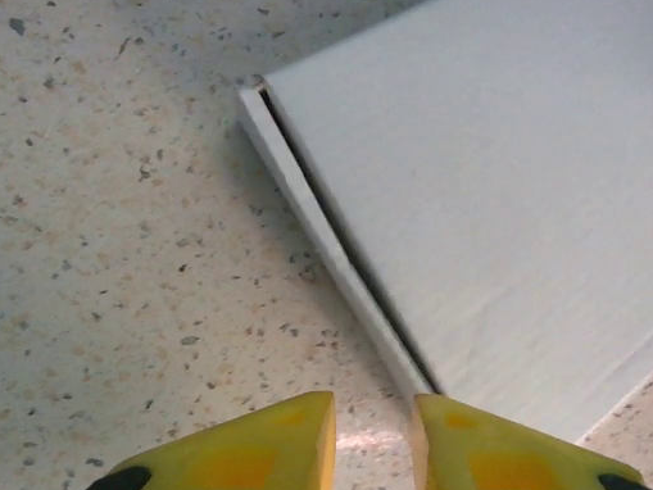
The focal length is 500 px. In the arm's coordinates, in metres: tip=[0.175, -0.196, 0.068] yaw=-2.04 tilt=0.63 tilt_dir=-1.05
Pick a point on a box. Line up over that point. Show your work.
Box: at (534, 187)
Spot straight below the gripper: (301, 362)
Gap right in the picture ≈ 0.057 m
Gap up in the picture ≈ 0.050 m
Picture right, in the arm's axes = (cos(yaw), sin(yaw)) = (cos(-2.04), sin(-2.04)) = (-0.452, -0.892)
Picture up, in the arm's axes = (-sin(yaw), cos(yaw)) = (0.892, -0.452)
Move = gap right * picture right + gap up * picture up = 0.057 * (-0.452, -0.892) + 0.050 * (0.892, -0.452) = (0.019, -0.073) m
Target = tip + move = (0.175, -0.196) + (0.019, -0.073) = (0.194, -0.269) m
Distance to move = sqrt(0.019^2 + (-0.073)^2) = 0.075 m
Lined up before moving (within 0.02 m)? 0.075 >= 0.02, so no
